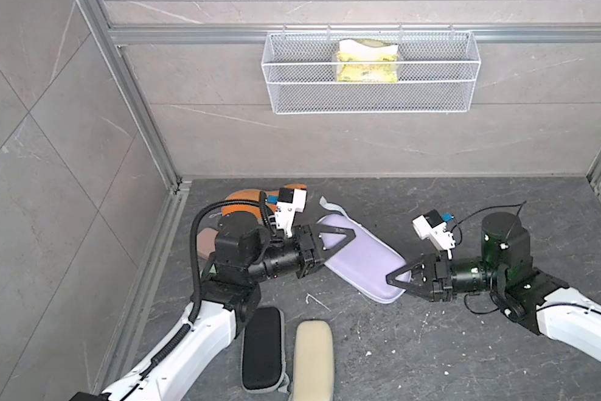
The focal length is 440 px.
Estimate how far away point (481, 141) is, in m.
1.169
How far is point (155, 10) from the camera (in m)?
0.911
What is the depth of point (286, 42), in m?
0.932
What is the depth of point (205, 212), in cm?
71.1
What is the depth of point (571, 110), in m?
1.100
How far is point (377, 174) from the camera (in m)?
1.260
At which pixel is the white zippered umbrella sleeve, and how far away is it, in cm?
(311, 395), 82.2 cm
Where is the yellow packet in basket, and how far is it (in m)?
(369, 59), 0.889 m
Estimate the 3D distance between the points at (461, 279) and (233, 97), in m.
0.709
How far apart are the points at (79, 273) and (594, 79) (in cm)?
119.1
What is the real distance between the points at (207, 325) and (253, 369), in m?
0.344
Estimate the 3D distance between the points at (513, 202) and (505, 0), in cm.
50.6
